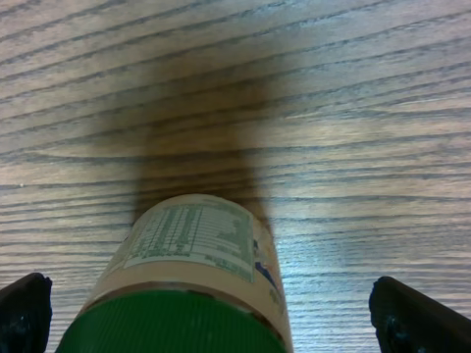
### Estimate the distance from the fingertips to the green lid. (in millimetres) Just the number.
27

